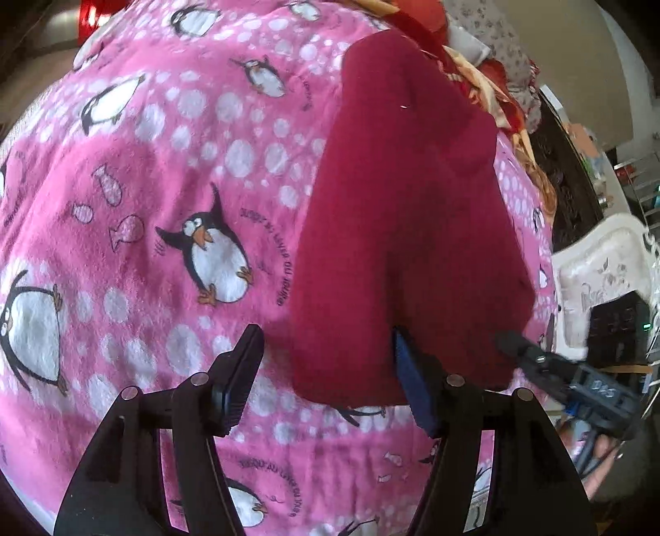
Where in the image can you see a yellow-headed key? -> not visible
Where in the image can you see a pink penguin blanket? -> (165, 165)
